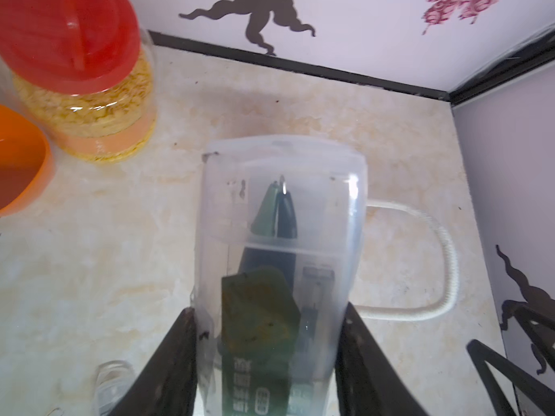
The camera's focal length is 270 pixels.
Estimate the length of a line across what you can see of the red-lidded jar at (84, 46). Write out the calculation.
True size ≈ 13.8 cm
Endpoints: (22, 105), (130, 4)
Apparent size = sqrt((130 - 22)^2 + (105 - 4)^2) = 148 px
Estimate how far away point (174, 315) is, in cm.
37.3
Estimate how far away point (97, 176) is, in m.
0.377
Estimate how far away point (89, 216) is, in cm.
36.3
